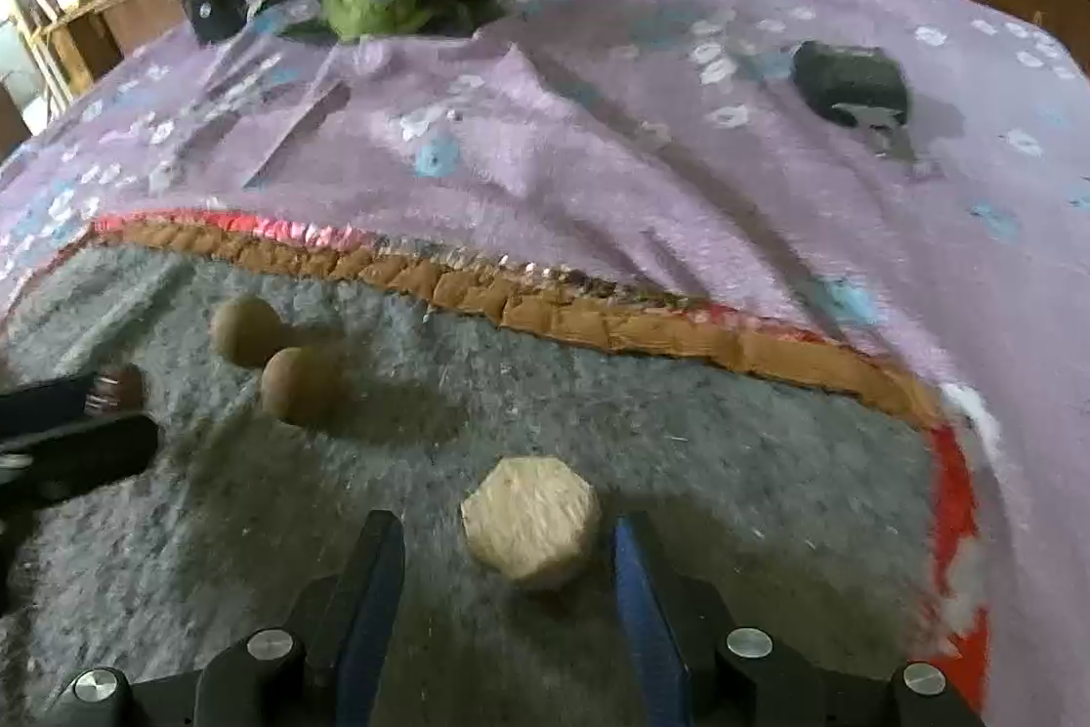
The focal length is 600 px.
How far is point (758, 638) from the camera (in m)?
0.074
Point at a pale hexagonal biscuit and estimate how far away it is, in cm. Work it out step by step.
Position in the image: (529, 524)
Edges: (485, 476), (583, 568)
Size in pixels = sqrt((583 - 485)^2 + (568 - 476)^2) = 134 px
Real size ≈ 2.9 cm
Depth = focal length * real size / size in pixels = 600 * 2.9 / 134 = 13.0 cm
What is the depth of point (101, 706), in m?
0.059
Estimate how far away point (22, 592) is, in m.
0.143
